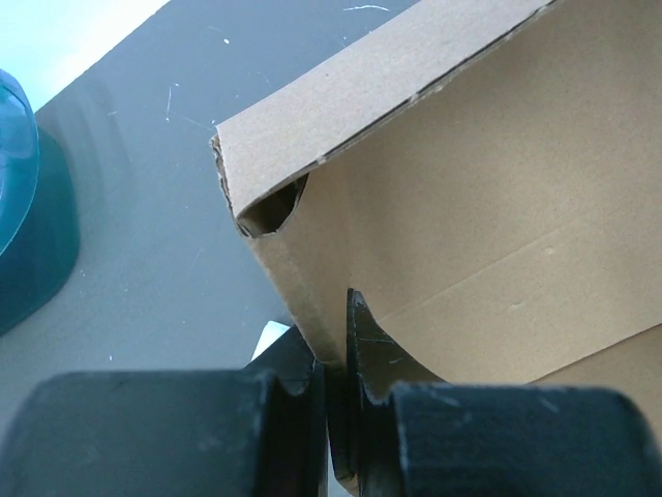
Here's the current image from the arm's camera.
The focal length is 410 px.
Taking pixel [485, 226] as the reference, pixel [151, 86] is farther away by 21 centimeters.
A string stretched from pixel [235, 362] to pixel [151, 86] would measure 29 centimeters.
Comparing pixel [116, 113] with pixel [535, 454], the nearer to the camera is pixel [535, 454].
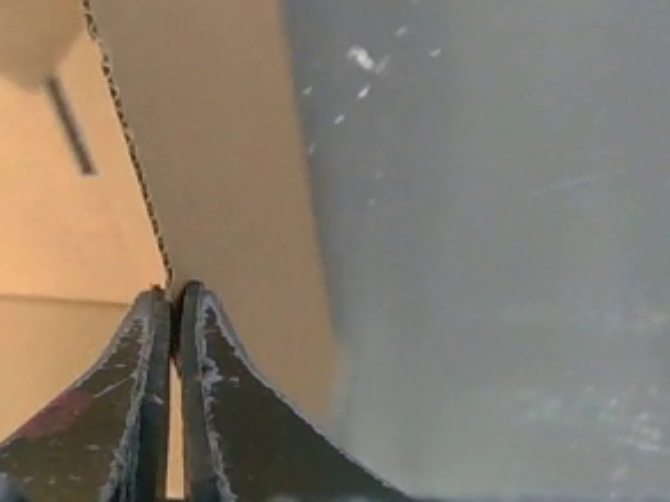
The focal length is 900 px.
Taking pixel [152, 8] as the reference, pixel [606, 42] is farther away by 14 centimeters.
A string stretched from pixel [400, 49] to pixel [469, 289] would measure 8 centimeters.
